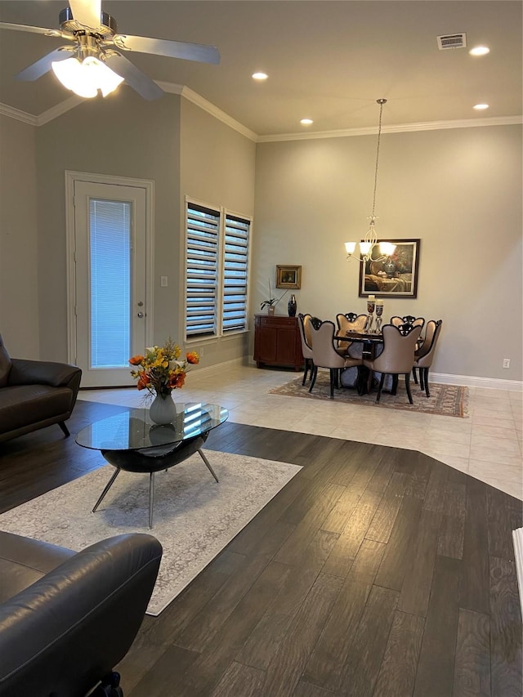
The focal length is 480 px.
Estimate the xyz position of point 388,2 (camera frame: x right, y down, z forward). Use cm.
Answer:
(103, -280, 392)

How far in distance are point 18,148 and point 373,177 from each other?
4.85 m

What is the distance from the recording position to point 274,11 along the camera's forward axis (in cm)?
411

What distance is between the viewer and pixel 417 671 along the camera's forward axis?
1.75m

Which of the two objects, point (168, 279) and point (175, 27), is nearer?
point (175, 27)

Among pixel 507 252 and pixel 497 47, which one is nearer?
pixel 497 47

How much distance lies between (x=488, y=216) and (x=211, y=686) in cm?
688

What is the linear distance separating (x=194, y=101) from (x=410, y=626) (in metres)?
6.20

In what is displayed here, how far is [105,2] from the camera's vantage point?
13.3ft

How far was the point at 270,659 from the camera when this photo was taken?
5.83 feet

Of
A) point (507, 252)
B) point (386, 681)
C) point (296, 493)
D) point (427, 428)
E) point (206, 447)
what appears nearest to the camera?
point (386, 681)

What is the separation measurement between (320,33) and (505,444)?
4.10 metres

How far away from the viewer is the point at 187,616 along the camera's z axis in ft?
6.54

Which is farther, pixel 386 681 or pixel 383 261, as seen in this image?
pixel 383 261

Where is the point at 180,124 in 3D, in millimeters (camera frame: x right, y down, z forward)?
(-1005, -2769, 5996)

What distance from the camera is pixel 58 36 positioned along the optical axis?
268 cm

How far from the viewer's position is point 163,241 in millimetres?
6129

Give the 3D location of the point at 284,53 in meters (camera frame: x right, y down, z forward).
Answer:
(0.23, -2.97, 4.88)

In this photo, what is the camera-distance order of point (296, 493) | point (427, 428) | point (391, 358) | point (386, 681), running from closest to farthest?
point (386, 681), point (296, 493), point (427, 428), point (391, 358)

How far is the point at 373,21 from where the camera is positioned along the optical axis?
423 centimetres

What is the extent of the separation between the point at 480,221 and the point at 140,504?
615cm

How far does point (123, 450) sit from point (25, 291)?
3.89 m

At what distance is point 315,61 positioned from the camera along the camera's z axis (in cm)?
505
